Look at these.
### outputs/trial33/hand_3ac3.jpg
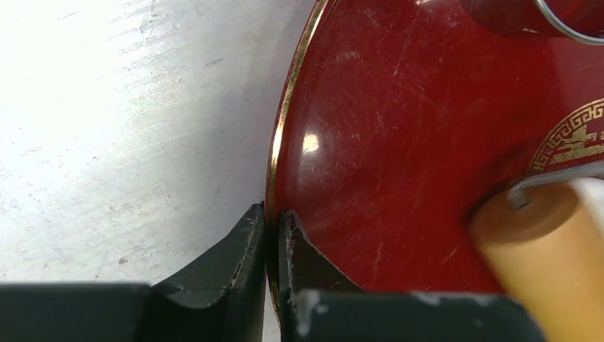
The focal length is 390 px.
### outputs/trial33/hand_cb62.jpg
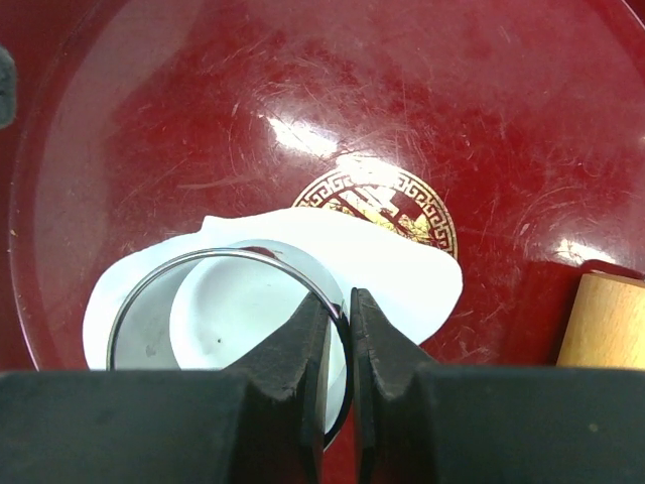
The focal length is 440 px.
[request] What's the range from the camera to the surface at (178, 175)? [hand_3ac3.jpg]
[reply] 14.2 centimeters
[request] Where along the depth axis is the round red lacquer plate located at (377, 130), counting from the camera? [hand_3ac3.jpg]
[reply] 14.8 centimeters
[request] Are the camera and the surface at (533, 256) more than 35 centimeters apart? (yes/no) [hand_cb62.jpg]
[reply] no
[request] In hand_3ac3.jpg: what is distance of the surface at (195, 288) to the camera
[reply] 7.4 centimeters
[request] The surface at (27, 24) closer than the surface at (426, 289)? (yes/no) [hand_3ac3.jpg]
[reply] yes
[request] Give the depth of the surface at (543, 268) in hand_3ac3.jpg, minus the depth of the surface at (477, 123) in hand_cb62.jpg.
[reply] -2.3 centimeters
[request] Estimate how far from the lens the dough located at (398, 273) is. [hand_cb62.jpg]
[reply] 17.5 centimeters
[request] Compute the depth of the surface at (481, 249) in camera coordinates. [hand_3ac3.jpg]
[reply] 16.9 centimeters
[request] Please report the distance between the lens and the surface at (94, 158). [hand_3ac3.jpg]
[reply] 13.3 centimeters
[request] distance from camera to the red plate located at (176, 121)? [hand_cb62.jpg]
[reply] 17.5 centimeters
